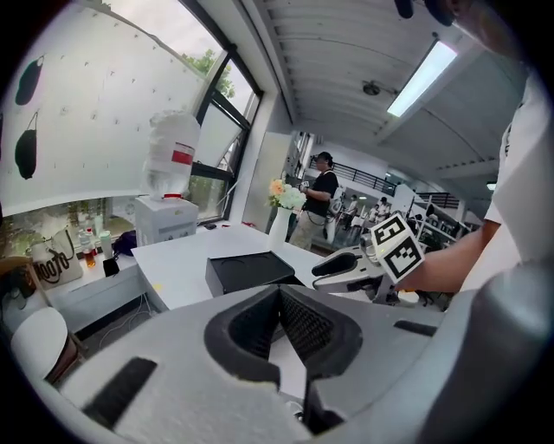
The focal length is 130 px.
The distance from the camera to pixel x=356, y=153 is 3.98m.
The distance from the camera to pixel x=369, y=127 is 2.04m.
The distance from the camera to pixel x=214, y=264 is 0.34m.
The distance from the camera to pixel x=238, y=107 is 1.57m.
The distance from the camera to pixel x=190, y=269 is 0.37m.
